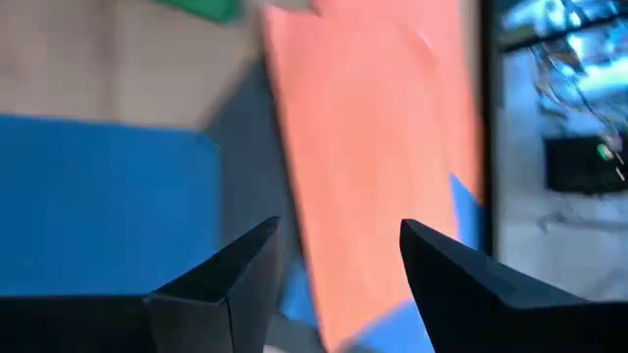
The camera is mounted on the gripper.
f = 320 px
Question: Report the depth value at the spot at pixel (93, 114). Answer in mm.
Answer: 195 mm.

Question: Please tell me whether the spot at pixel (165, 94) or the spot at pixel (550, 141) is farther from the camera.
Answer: The spot at pixel (550, 141).

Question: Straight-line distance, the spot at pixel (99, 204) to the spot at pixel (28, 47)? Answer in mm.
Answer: 96 mm.

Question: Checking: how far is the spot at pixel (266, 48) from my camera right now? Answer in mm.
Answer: 266 mm.

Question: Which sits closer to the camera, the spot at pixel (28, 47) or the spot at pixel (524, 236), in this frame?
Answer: The spot at pixel (28, 47).

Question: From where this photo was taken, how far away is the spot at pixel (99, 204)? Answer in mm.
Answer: 195 mm.

